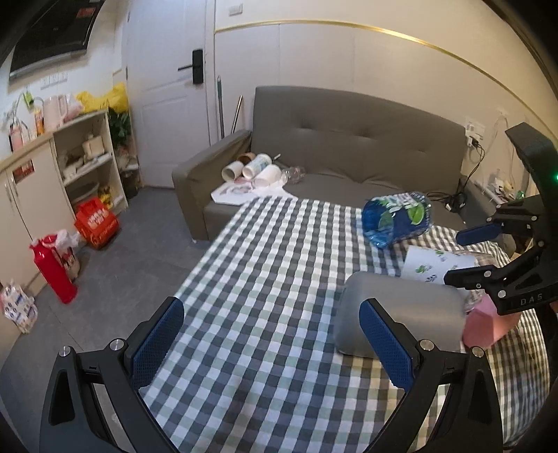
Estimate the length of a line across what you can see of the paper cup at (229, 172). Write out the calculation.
Physical size ≈ 11.1 cm
Edges: (222, 178), (242, 163)
Apparent size = √((242 - 222)² + (178 - 163)²) = 25 px
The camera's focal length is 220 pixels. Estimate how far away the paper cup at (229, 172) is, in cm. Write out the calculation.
Distance = focal length × physical size / apparent size = 220 × 11.1 / 25 = 97.7 cm
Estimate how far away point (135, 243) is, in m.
1.061
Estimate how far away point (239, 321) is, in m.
0.183
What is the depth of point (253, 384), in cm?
13.7
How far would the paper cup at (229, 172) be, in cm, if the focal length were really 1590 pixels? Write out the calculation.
Distance = focal length × physical size / apparent size = 1590 × 11.1 / 25 = 706.0 cm
